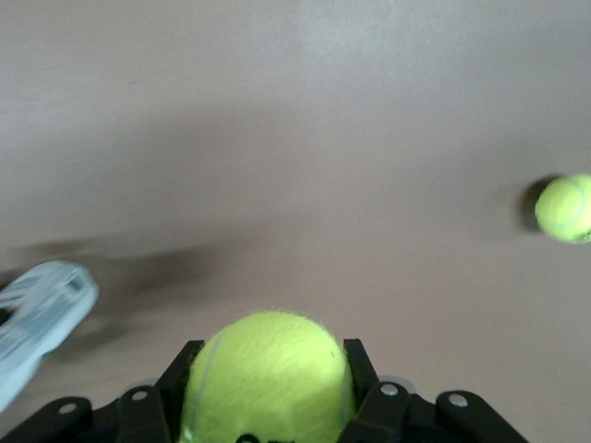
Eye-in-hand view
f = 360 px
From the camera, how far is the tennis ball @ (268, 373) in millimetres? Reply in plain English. The tennis ball @ (268, 373) is at a depth of 109 mm.
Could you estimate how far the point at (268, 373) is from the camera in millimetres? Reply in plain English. From the viewpoint of this photo, the point at (268, 373) is 109 mm away.
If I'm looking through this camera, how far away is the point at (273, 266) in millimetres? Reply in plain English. The camera's distance to the point at (273, 266) comes out to 406 mm.
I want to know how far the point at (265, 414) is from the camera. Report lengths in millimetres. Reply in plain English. The distance between the lens and the point at (265, 414) is 104 mm.
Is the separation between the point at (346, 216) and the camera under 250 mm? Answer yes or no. No.
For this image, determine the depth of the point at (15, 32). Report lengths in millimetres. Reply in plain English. The point at (15, 32) lies at roughly 304 mm from the camera.
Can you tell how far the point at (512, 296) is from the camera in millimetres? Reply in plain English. The point at (512, 296) appears at a camera distance of 451 mm.
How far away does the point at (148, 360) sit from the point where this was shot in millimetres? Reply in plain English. In this image, the depth of the point at (148, 360) is roughly 439 mm.
